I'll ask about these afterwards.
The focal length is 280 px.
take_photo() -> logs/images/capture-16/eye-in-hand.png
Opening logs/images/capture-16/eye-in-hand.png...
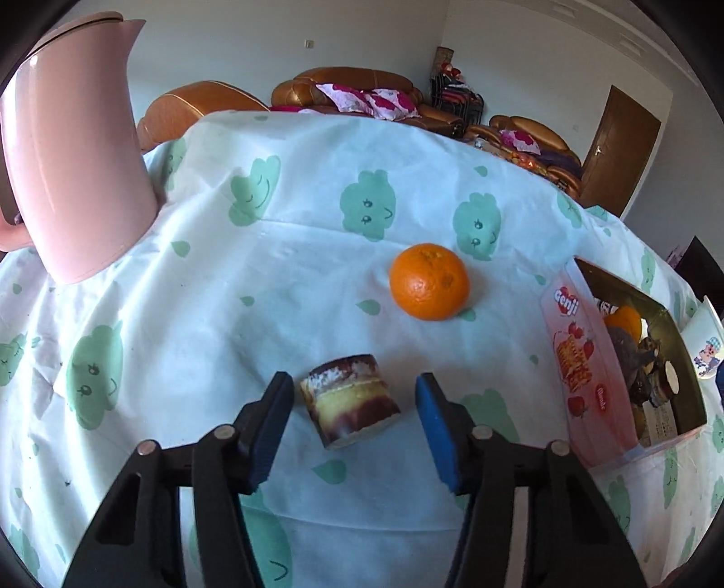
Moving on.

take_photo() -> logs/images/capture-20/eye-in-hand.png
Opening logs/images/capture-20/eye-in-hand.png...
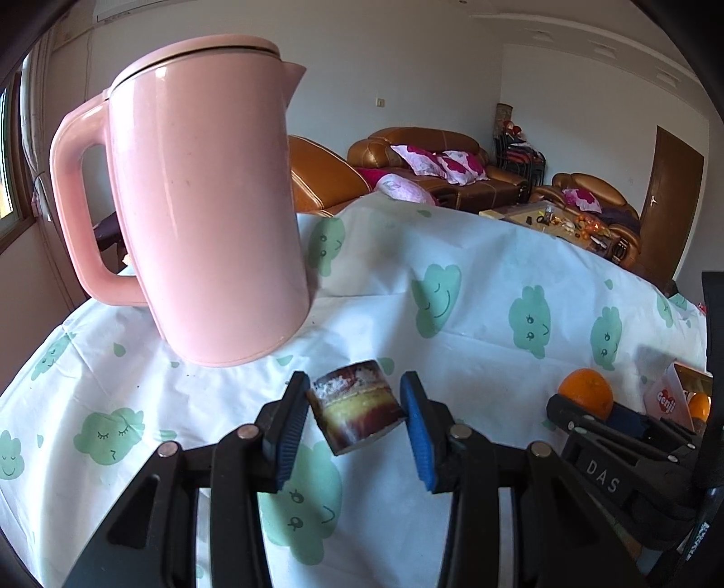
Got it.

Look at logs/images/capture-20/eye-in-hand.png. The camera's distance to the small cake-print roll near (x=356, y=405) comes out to 9.4 centimeters.
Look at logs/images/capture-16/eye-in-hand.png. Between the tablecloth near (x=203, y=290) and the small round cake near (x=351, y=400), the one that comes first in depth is the small round cake.
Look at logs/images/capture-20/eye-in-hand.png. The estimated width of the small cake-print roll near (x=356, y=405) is 3.1 centimeters.
